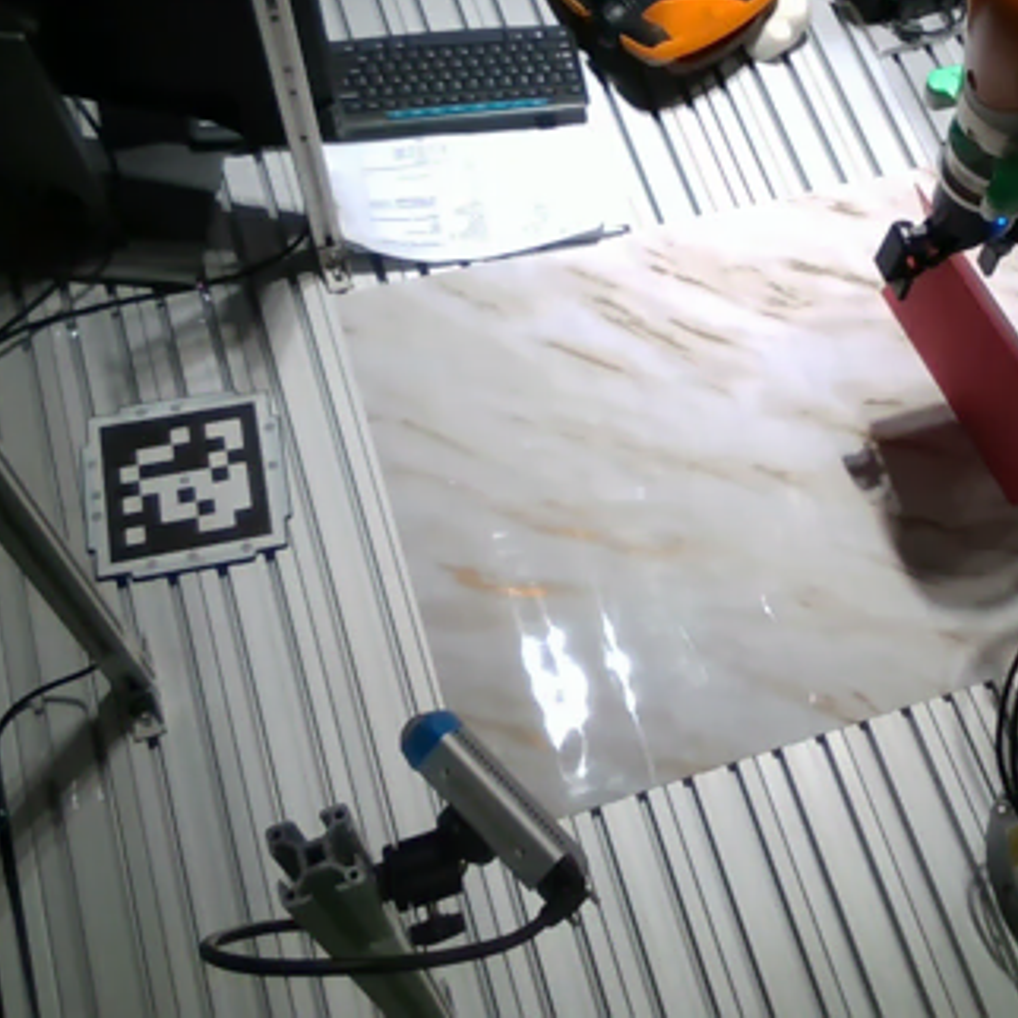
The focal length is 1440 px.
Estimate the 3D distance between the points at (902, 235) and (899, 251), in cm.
1.5
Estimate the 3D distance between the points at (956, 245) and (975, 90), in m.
0.197
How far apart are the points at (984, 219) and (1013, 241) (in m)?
0.119
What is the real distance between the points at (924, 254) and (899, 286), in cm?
4.9
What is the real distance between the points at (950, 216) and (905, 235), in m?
0.042
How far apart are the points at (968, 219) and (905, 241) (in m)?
0.060
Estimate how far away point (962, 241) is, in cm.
125.0
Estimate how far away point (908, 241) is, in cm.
123.4
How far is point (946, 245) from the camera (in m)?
1.258
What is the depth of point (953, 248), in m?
1.254
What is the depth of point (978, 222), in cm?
120.3
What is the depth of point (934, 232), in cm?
124.2
